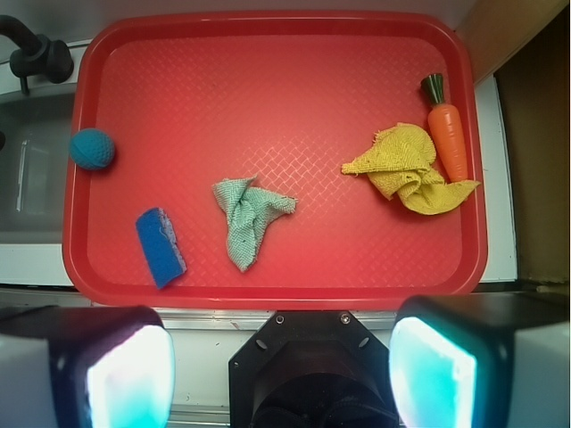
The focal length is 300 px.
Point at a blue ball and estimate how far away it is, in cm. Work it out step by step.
Position in the image: (93, 149)
Edge pixels: (69, 149), (114, 149)
Span in the image = 114 - 69 = 45 px
Real span ≈ 4.4 cm
Depth = focal length × real span / span in the image = 300 × 4.4 / 45 = 29.3 cm
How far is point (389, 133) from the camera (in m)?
0.302
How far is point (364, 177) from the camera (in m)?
0.308
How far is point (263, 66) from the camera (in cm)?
32.4
